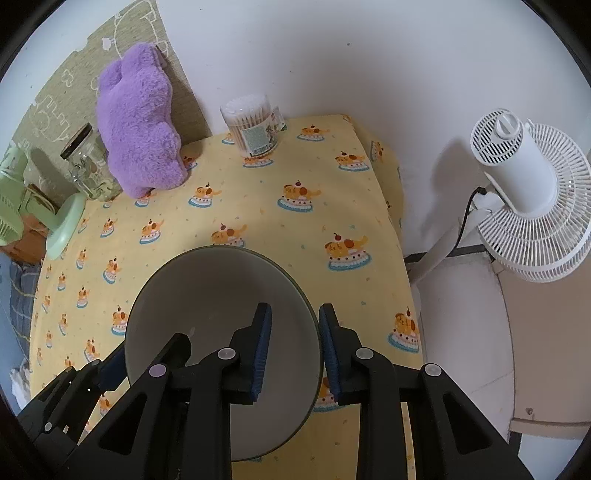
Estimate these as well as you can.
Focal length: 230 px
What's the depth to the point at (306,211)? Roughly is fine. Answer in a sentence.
The point at (306,211) lies at roughly 22 cm from the camera.
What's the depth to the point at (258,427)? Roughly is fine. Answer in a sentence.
The point at (258,427) lies at roughly 10 cm from the camera.
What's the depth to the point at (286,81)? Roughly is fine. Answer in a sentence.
The point at (286,81) lies at roughly 26 cm from the camera.
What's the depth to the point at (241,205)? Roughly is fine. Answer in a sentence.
The point at (241,205) lies at roughly 24 cm from the camera.
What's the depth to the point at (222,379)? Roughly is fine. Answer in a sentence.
The point at (222,379) lies at roughly 7 cm from the camera.
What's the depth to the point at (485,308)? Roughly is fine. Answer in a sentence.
The point at (485,308) lies at roughly 75 cm from the camera.
